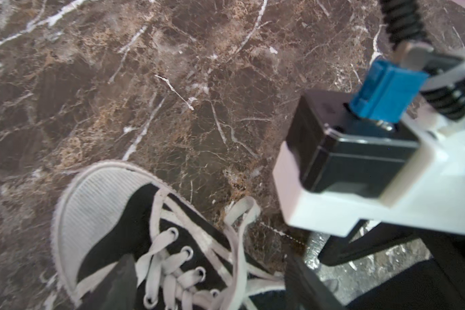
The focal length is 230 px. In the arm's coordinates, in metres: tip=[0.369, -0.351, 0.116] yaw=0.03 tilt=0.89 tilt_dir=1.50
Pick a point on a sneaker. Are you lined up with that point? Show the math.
Sneaker: at (207, 294)
Going straight down, the gripper lands at: (194, 259)
Gap right in the picture ≈ 0.007 m
Gap up in the picture ≈ -0.017 m
Picture right, in the arm's axes = (cos(yaw), sin(yaw)) = (cos(0.03), sin(0.03)) = (1.000, 0.030)
Picture up, in the arm's axes = (-sin(yaw), cos(yaw)) = (-0.030, 1.000)
Move = gap right × picture right + gap up × picture up = 0.007 × (1.000, 0.030) + (-0.017) × (-0.030, 1.000) = (0.008, -0.017) m
New position = tip + move = (0.369, -0.351) + (0.008, -0.017) = (0.377, -0.368) m
Length of the move = √(0.008² + (-0.017)²) = 0.019 m
Lined up (within 0.02 m)? 0.019 < 0.02, so yes
